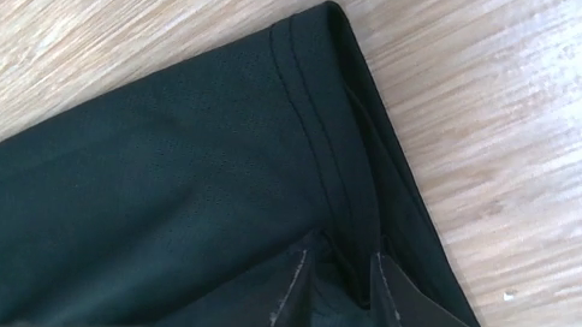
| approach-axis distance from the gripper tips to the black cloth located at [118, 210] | 1.6 inches. |
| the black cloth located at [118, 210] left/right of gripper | Left. |
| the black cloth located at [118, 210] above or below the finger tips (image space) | Above. |
